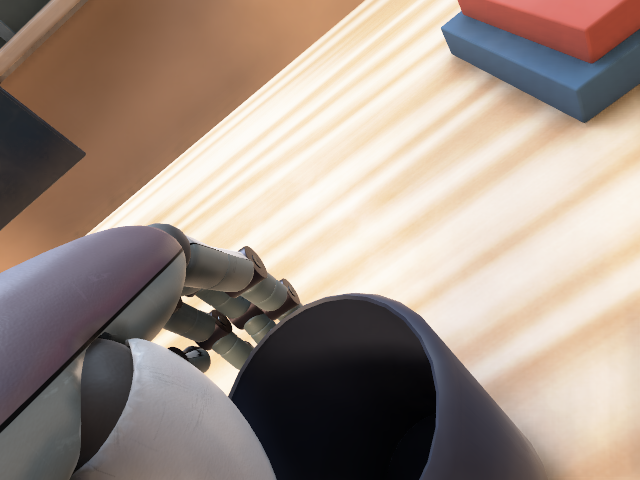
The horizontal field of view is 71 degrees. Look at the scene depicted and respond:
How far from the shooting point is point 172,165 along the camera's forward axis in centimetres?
69.0

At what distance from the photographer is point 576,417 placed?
0.222m

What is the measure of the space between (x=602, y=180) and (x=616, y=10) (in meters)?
0.105

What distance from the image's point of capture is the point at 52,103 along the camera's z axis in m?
1.191

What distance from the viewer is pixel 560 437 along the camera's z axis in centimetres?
22.1

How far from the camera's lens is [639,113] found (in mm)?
298

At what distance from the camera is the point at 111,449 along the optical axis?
72mm

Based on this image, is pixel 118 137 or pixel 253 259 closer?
pixel 253 259

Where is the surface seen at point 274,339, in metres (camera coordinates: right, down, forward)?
(-0.018, 0.040, 0.181)

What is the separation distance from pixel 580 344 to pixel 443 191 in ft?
0.504

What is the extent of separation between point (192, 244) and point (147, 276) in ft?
0.124

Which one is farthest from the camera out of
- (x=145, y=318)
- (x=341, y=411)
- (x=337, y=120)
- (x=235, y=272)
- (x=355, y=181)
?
(x=337, y=120)

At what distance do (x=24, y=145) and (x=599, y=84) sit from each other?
0.625 metres

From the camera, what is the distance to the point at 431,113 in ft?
1.368

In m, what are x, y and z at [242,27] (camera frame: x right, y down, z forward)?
(-0.209, -0.574, 1.222)

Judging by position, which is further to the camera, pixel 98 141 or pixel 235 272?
pixel 98 141

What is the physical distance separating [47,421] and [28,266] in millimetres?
35

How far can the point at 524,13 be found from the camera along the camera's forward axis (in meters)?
0.329

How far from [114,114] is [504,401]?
1.287 metres

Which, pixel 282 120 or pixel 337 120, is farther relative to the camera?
pixel 282 120

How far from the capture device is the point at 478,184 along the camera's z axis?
339 mm

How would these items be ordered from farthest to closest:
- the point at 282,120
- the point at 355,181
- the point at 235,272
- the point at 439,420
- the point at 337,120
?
the point at 282,120 > the point at 337,120 > the point at 355,181 > the point at 235,272 > the point at 439,420

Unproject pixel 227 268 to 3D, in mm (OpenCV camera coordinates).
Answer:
(-32, 10, 156)
